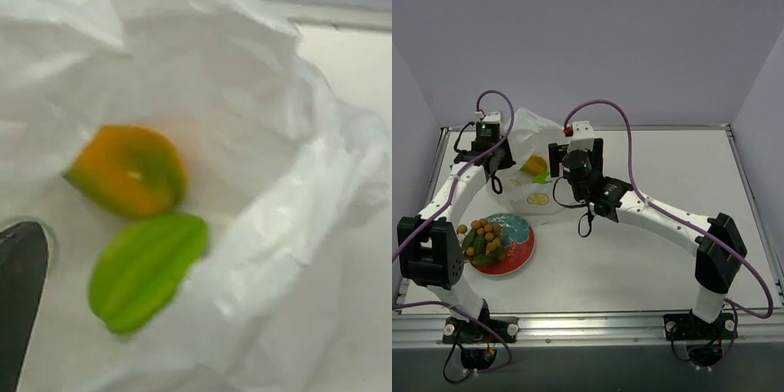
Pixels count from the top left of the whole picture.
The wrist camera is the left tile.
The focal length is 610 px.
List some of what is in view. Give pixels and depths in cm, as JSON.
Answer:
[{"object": "green fruit", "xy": [145, 268], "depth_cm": 41.2}, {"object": "yellow-orange fruit", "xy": [128, 169], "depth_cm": 42.6}]

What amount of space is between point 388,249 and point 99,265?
0.209 meters

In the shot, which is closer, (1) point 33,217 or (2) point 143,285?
(2) point 143,285

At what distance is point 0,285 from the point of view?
0.124 m

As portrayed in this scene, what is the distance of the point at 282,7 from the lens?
0.579 m

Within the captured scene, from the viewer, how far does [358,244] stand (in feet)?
1.472

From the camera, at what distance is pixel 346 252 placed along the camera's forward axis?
0.447 metres

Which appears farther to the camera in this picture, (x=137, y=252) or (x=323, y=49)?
(x=323, y=49)

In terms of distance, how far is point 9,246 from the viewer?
130mm

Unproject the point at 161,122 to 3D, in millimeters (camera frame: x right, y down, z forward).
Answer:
(-23, -51, 414)

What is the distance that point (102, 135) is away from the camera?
42.3 centimetres

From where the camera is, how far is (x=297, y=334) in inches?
16.70

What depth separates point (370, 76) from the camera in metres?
0.521

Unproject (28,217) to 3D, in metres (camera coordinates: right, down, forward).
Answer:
(-0.135, 0.017, 0.496)

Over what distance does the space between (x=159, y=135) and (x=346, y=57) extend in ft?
0.688

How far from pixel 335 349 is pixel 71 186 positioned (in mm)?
243

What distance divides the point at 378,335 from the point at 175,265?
5.80 inches
